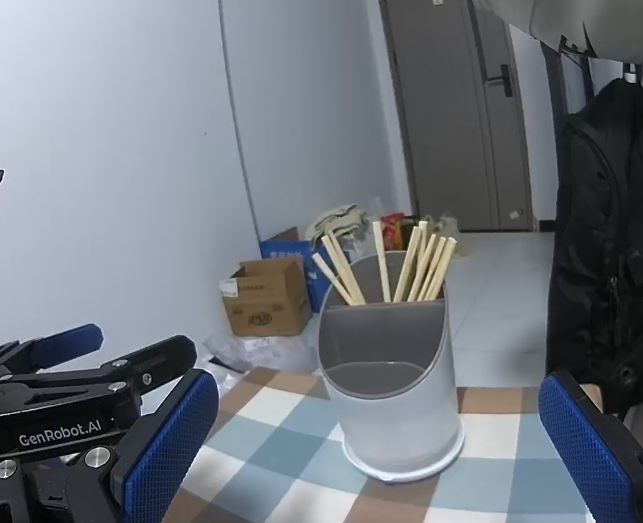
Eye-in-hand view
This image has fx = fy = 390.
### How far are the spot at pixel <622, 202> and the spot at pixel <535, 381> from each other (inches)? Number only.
31.5

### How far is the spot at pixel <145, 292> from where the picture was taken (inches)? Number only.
44.5

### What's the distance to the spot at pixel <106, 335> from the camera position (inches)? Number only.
39.8

